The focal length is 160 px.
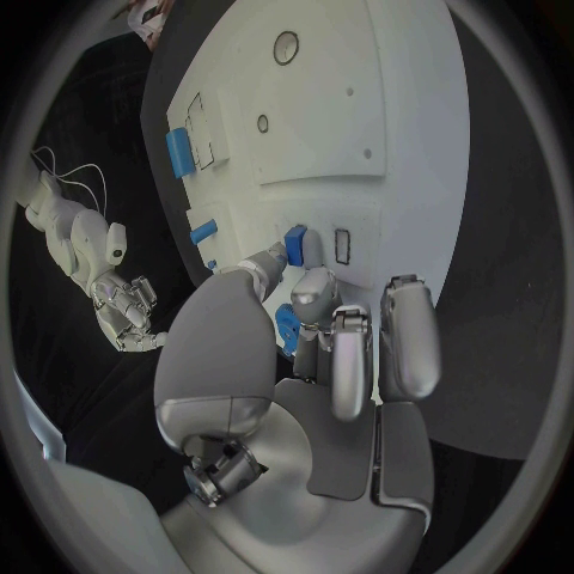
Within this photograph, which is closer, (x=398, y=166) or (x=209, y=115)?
(x=398, y=166)

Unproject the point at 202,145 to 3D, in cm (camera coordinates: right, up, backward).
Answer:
(-9.4, 12.4, -13.6)

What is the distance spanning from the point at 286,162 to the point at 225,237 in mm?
146

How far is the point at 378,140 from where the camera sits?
7.2cm

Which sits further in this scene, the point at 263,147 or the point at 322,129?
the point at 263,147

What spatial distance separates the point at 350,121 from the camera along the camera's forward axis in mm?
75

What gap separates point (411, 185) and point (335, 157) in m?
0.051

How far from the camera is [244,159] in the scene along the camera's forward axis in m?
0.138

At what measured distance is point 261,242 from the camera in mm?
182

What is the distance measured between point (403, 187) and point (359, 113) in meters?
0.044

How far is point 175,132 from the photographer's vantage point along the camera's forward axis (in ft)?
0.466

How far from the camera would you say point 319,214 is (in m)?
0.125

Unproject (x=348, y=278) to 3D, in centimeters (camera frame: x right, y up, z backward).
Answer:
(5.0, 0.7, -13.6)

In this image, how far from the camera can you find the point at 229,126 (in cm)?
12.6

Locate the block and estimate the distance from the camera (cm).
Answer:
[295, 245], 13.0 cm

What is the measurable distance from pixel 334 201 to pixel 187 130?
0.206 metres

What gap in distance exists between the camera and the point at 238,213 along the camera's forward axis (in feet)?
0.607

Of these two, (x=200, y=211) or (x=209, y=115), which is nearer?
(x=209, y=115)
